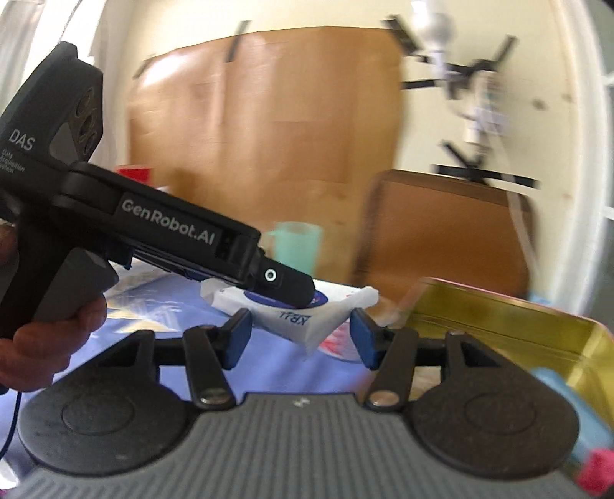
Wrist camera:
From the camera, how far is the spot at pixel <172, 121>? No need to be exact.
0.67 m
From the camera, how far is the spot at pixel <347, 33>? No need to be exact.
0.48 m
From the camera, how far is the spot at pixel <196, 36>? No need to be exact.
0.60 m
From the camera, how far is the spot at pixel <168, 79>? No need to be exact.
0.64 m
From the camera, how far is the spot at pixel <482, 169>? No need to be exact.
0.46 m
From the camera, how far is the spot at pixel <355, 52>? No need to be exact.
0.49 m
